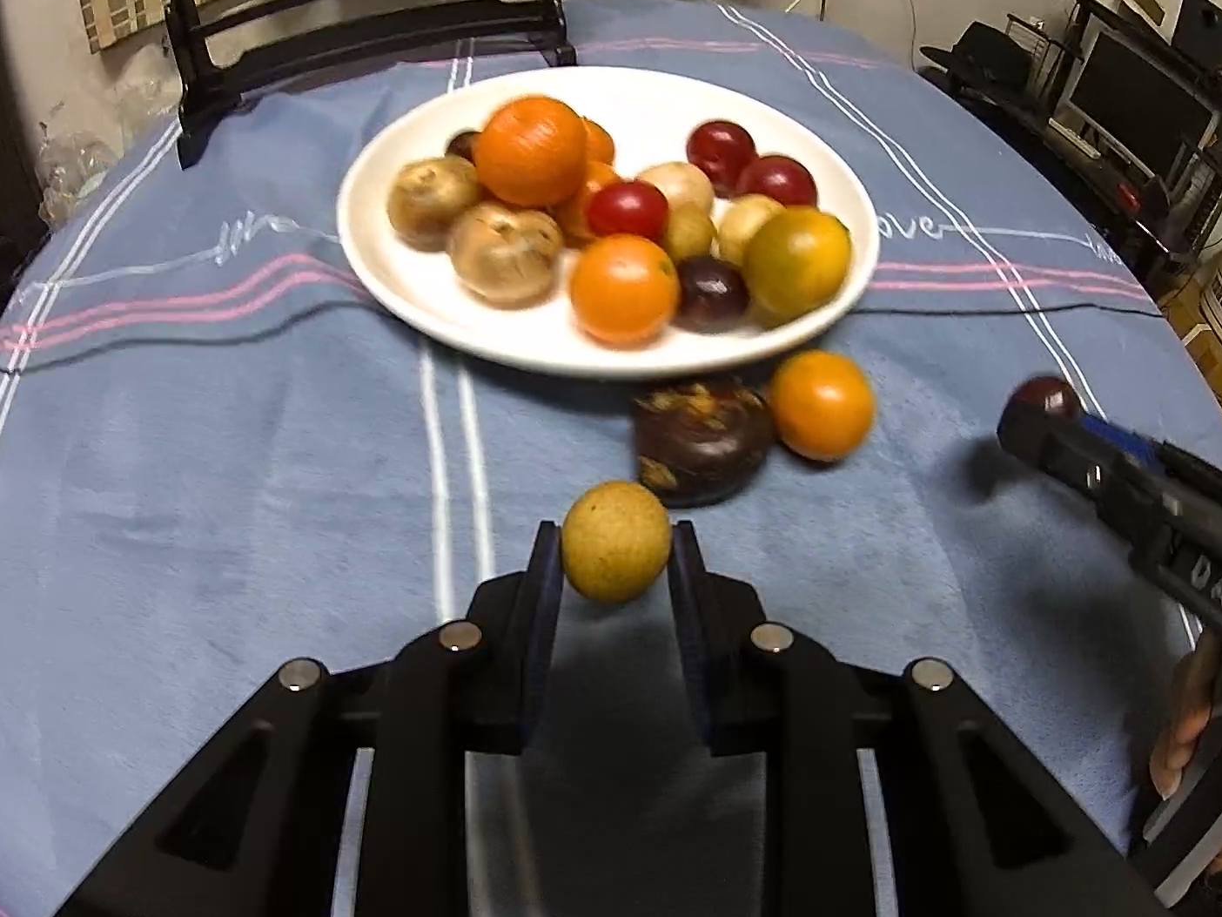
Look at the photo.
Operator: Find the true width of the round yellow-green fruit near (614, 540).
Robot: 23 mm
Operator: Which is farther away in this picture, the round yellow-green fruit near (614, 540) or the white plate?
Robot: the white plate
